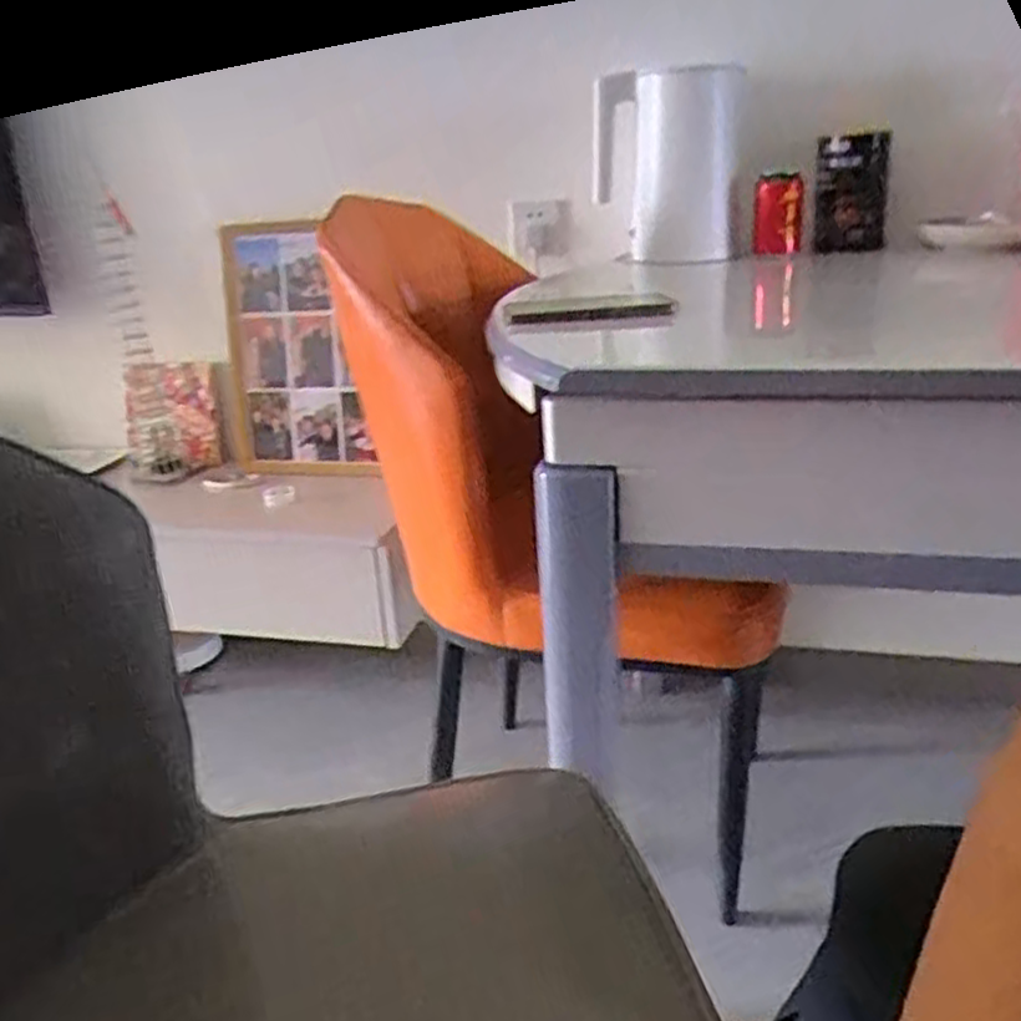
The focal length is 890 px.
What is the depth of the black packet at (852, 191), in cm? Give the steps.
Opposite edges: (854, 132), (849, 251)
Physical size ≈ 17.0 cm
Size in the image = √((854 - 849)² + (251 - 132)²) = 119 px
Depth = focal length × physical size / size in the image = 890 × 17.0 / 119 = 127.1 cm
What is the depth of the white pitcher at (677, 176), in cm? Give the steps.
Opposite edges: (670, 67), (670, 264)
Physical size ≈ 27.8 cm
Size in the image = 264 - 67 = 197 px
Depth = focal length × physical size / size in the image = 890 × 27.8 / 197 = 125.6 cm
